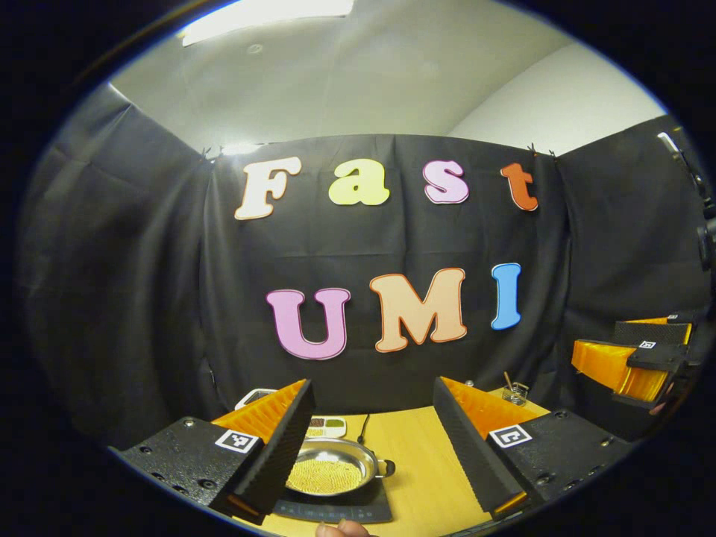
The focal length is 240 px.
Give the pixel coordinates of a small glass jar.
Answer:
(515, 391)

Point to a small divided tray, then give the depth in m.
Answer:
[327, 426], 0.651 m

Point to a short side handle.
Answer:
[385,468]

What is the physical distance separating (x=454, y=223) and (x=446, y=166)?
0.270m

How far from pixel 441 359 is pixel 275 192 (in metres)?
0.935

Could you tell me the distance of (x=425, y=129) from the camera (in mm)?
1612

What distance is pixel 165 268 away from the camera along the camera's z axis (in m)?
0.643

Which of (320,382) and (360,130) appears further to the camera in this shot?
(360,130)

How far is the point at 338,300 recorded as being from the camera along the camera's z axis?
0.764 m

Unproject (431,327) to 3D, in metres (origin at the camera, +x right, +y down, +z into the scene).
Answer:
(0.249, 0.230, 0.761)

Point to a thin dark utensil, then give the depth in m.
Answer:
(361, 436), 0.582 m

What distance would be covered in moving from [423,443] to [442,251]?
721 mm

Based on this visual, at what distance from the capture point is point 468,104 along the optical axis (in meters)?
1.247

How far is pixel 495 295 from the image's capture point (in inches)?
30.13

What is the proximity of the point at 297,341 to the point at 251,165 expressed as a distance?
818 mm

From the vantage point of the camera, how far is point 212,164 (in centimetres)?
86.7

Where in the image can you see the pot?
(333,468)

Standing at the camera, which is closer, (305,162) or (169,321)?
(169,321)

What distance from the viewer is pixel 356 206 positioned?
2.613 feet

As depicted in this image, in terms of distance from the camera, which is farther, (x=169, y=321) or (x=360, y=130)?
(x=360, y=130)

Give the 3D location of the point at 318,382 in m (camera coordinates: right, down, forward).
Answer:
(-0.149, 0.464, 0.762)

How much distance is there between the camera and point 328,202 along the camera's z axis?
0.805m
